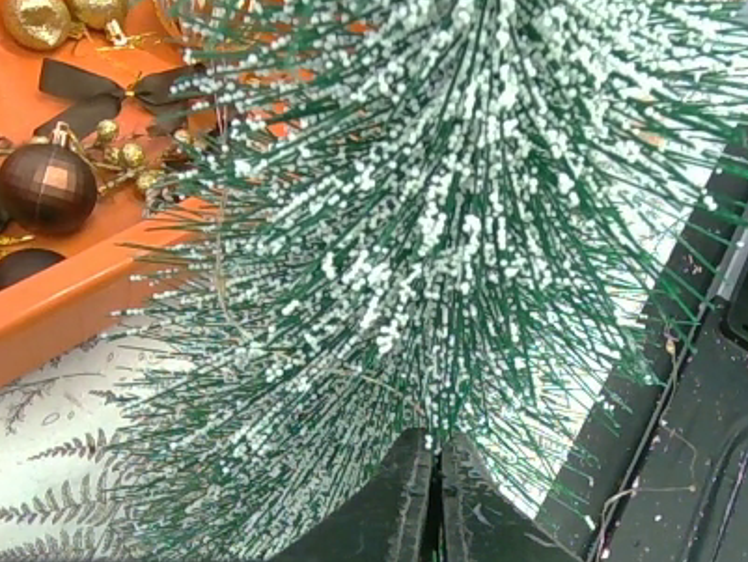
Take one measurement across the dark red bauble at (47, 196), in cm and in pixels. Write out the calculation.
Real size ≈ 4.7 cm
Edge pixels: (47, 144), (47, 234)
Apparent size = 234 - 144 = 90 px
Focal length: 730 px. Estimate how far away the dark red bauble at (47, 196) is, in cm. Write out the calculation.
Distance from the camera = focal length · real size / apparent size = 730 · 4.7 / 90 = 38.1 cm
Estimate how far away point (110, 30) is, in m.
0.470
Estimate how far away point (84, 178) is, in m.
0.388
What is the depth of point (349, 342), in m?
0.140
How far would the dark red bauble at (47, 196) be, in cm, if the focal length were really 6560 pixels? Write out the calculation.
Distance from the camera = focal length · real size / apparent size = 6560 · 4.7 / 90 = 342.6 cm
